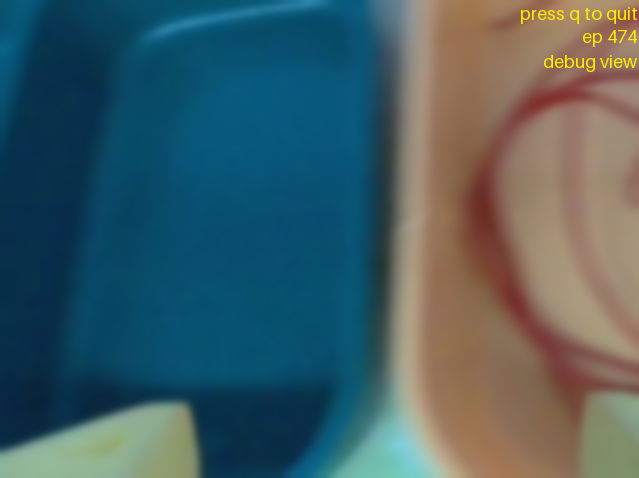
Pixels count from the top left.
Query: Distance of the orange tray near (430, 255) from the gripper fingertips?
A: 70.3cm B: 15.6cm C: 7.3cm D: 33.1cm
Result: B
